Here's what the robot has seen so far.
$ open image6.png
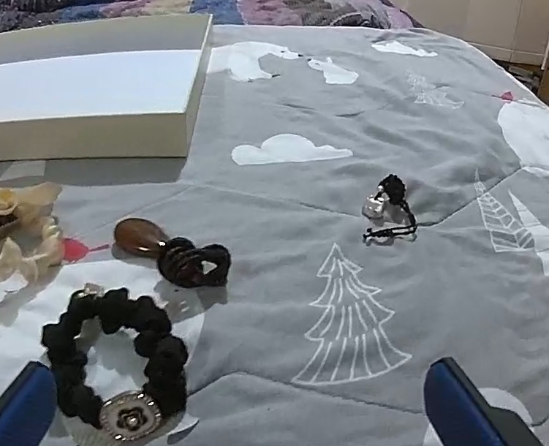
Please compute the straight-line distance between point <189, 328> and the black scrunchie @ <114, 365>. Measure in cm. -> 3.8
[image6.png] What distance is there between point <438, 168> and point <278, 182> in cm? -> 11.7
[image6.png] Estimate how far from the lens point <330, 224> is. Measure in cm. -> 25.7
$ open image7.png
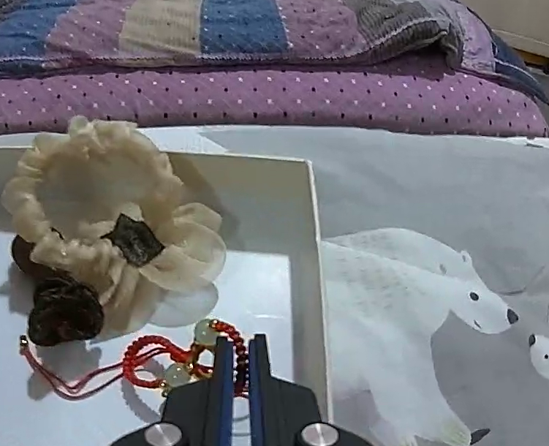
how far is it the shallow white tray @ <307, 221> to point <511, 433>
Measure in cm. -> 11.9
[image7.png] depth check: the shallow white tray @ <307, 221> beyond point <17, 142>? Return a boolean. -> False
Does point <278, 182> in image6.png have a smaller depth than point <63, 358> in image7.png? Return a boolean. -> False
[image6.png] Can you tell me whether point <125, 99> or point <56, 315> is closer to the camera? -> point <56, 315>
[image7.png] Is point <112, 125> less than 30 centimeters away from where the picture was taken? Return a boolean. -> True
